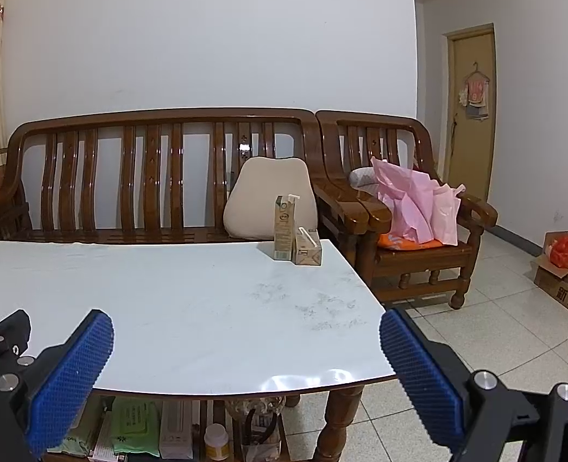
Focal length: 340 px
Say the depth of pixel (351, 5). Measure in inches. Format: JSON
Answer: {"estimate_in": 61.1}
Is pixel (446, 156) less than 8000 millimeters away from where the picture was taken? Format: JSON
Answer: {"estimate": true}
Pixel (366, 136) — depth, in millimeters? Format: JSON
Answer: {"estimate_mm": 1757}
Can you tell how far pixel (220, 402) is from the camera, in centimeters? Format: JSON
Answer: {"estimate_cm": 74.7}
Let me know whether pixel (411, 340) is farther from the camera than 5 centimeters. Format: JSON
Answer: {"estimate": true}
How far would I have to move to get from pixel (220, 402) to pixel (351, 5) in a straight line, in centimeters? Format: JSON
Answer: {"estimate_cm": 195.1}
